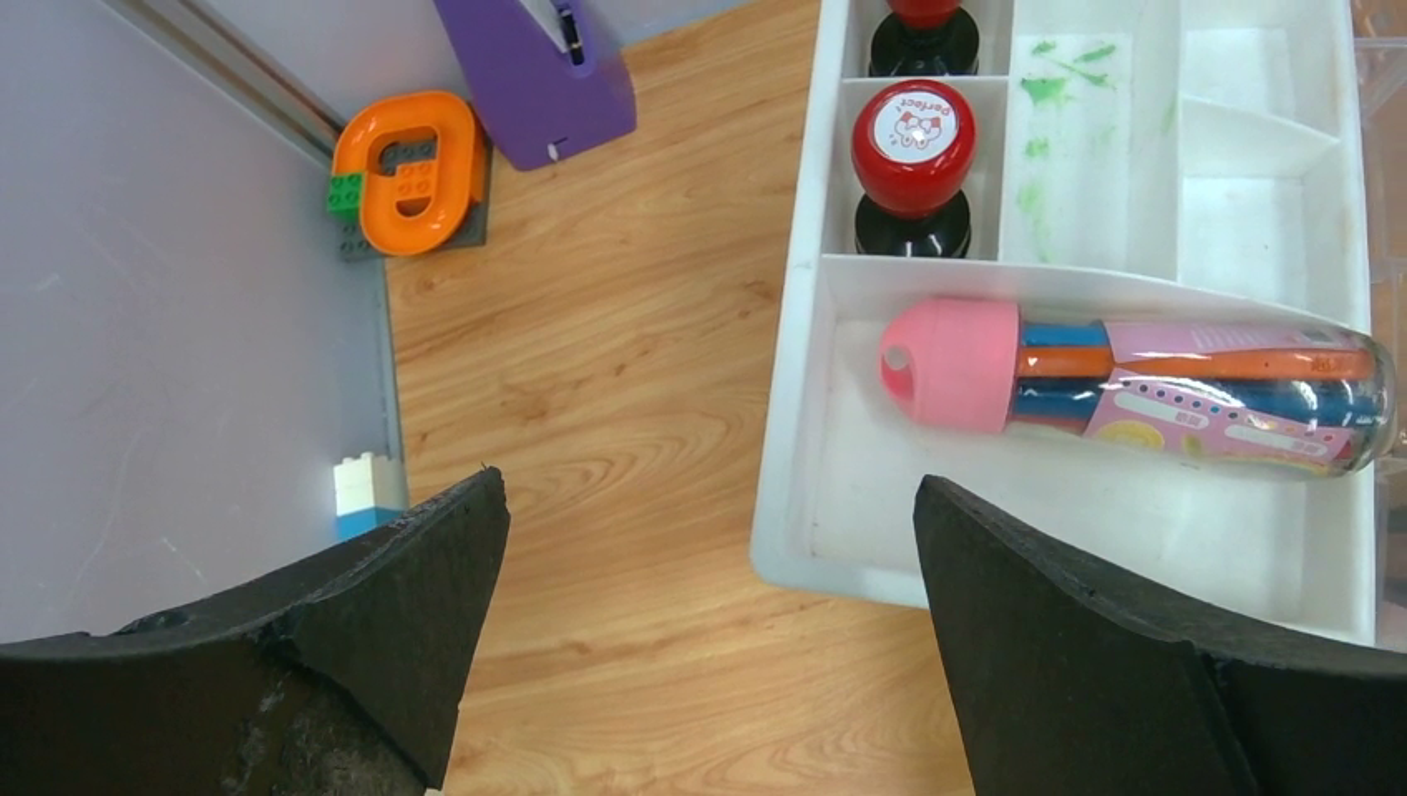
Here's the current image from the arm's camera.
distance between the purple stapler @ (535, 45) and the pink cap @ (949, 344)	38.3 cm
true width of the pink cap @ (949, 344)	4.2 cm
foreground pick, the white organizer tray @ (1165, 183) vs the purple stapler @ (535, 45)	The white organizer tray
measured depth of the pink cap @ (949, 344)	21.6 cm
